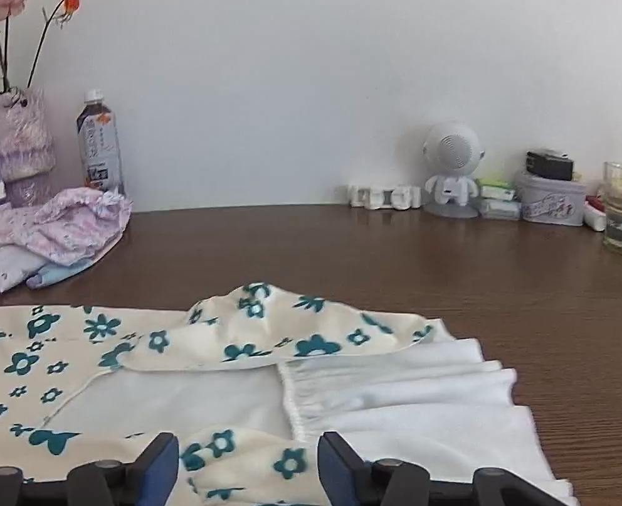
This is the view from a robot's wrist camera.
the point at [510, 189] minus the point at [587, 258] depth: 6.0 in
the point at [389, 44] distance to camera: 25.5 in
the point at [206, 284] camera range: 16.8 in
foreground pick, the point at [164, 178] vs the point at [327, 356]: The point at [327, 356]
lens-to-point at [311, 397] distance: 9.5 in
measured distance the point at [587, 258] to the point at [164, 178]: 24.5 in
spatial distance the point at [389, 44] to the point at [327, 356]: 21.3 in
